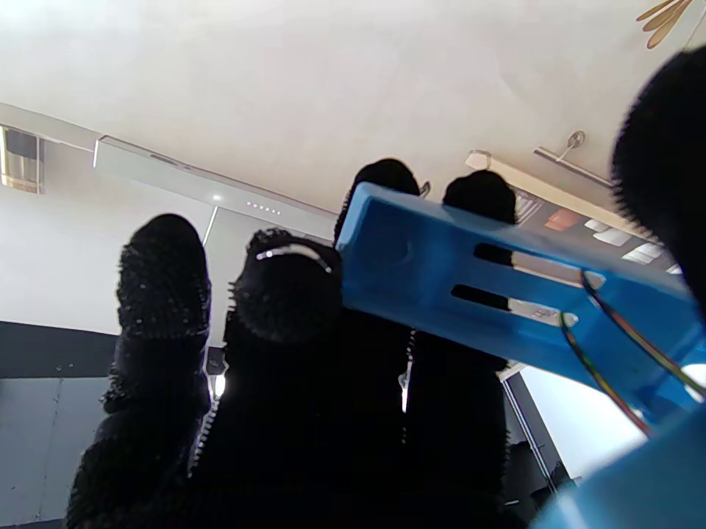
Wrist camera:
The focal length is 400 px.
Input: How far does the camera sit from pixel (384, 122)? Reply in plain English.
Output: From the lens, pixel (384, 122) is about 0.635 meters away.
Input: If I drew a straight line from pixel (284, 192) to pixel (326, 40), how long would it be? Reply in plain English.
Output: Pixel (326, 40) lies at a distance from pixel (284, 192) of about 0.251 meters.
Input: From the camera, how far is pixel (434, 249)? Reply in plain English.
Output: The z-distance from the camera to pixel (434, 249) is 0.102 meters.
Input: Say the depth of pixel (284, 192). Reply in plain English.
Output: The depth of pixel (284, 192) is 0.695 meters.
